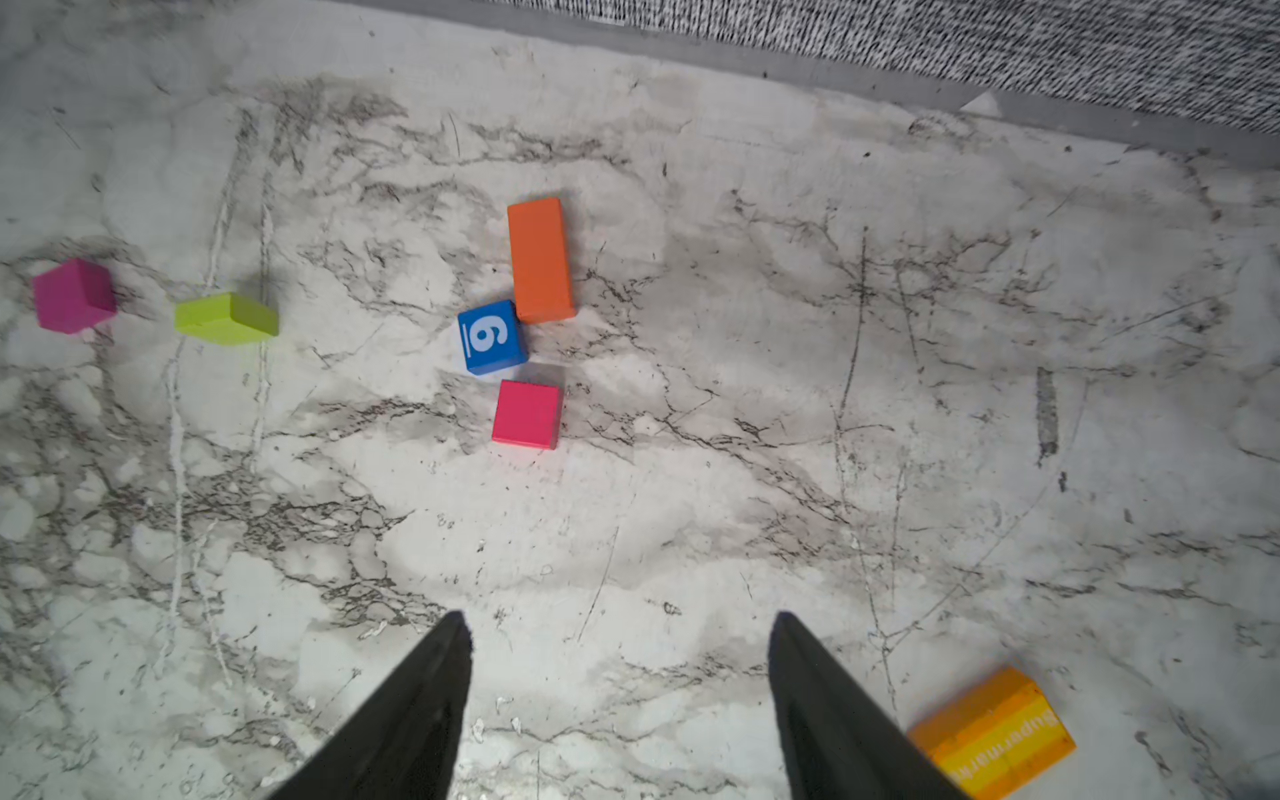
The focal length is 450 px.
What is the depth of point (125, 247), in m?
0.273
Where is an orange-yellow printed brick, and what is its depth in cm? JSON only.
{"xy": [994, 735], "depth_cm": 18.8}
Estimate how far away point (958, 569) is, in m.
0.212
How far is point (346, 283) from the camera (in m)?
0.259
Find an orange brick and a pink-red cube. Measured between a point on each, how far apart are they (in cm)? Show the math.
Orange brick: pixel (541, 261), depth ≈ 23.8 cm
Pink-red cube: pixel (527, 413), depth ≈ 22.5 cm
Offset in the image plane ≈ 7.5 cm
Depth offset = 23.8 − 22.5 = 1.3 cm
Distance = √(offset in the image plane² + depth offset²) = √(7.5² + 1.3²) = 7.6 cm
